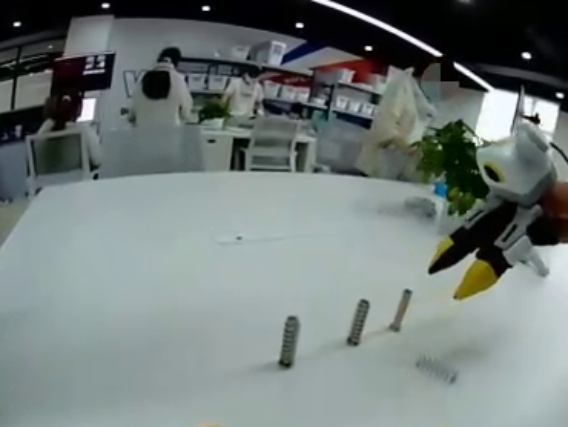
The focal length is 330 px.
Q1. how much deeper in the frame is the point at (492,112) than the point at (525,183)
In centimeters, please. Number only.
A1. 475.8

Q2. Where along the depth axis is the point at (105,194), counting from the camera, in centimeters? Number only.
A2. 82.7

Q3. The point at (315,354) is how far from the camera, in centimeters? Number only.
A3. 32.9

Q4. Who's closer to the camera, the point at (538,287) or the point at (226,143)?
A4. point at (538,287)

Q5. The point at (519,409) is how far from the camera, in centimeters? Number only.
A5. 24.4

